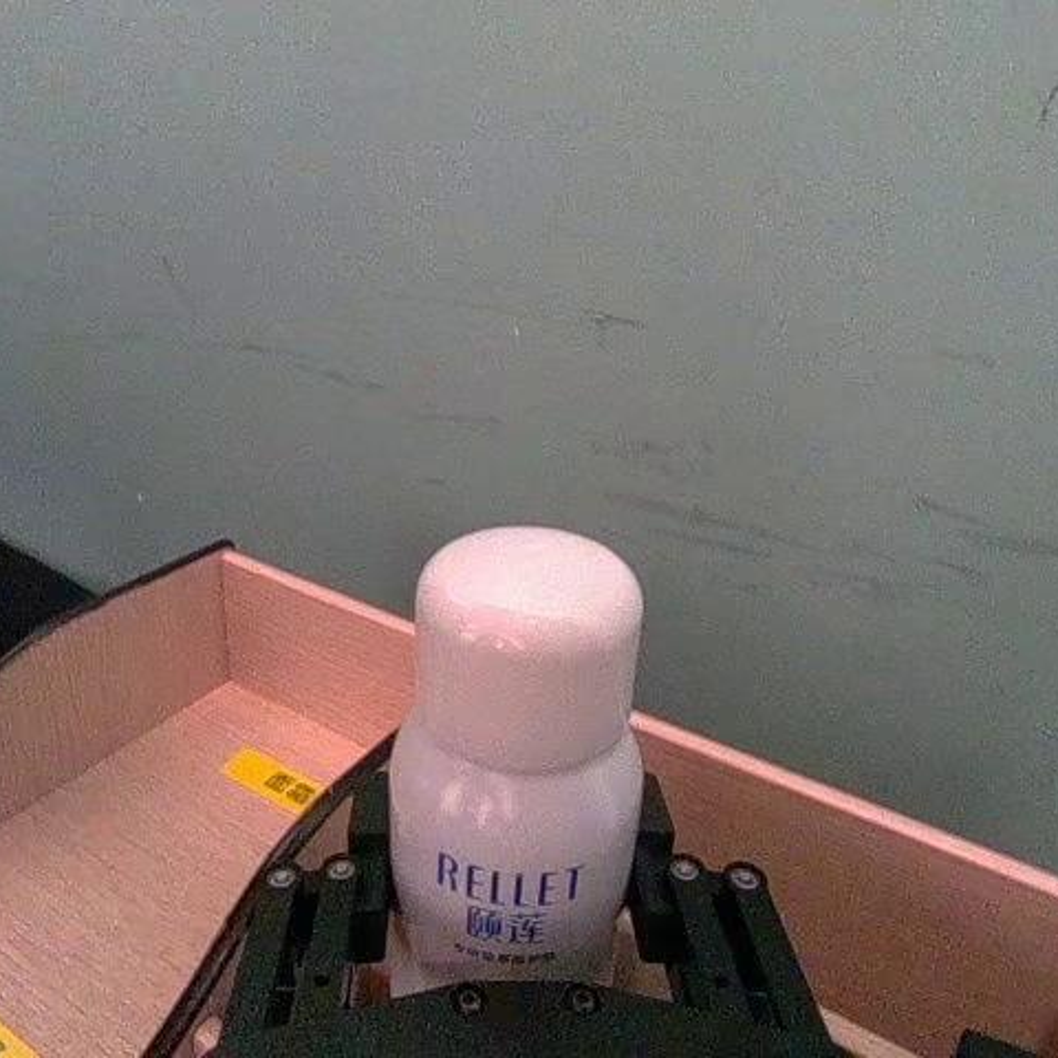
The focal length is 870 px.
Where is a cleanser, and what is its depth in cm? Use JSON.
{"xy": [516, 750], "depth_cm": 12.0}
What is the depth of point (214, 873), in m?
0.245
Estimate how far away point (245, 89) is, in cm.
33.7
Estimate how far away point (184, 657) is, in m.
0.303
